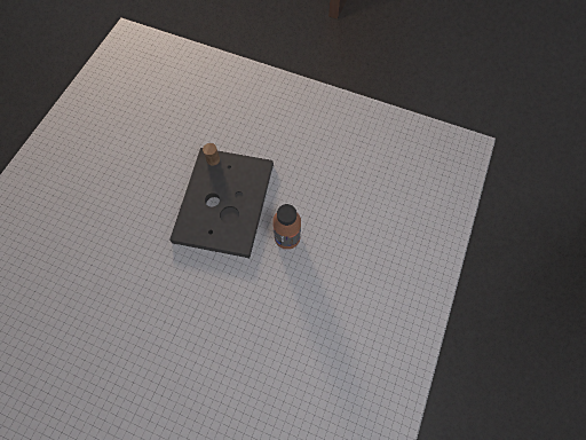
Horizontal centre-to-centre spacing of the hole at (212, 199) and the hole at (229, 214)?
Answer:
Approx. 1.7 in
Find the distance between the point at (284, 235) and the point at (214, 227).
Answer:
Approx. 5.2 in
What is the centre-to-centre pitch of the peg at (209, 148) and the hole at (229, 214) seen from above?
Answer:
Approx. 4.5 in
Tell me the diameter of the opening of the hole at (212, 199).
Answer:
Approx. 1.0 in
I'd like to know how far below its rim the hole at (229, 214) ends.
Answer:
Approx. 0.2 in
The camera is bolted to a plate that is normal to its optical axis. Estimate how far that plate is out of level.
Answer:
Approx. 23 degrees
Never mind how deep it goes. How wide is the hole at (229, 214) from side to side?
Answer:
Approx. 1.3 in
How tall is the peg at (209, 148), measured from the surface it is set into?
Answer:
Approx. 1.4 in
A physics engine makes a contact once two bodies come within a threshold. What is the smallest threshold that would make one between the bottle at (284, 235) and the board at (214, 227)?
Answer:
Approx. 1.2 in
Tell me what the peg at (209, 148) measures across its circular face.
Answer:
Approx. 1.0 in
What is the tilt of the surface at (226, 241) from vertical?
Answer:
Approx. 90 degrees
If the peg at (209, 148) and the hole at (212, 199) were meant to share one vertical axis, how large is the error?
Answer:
Approx. 3.2 in
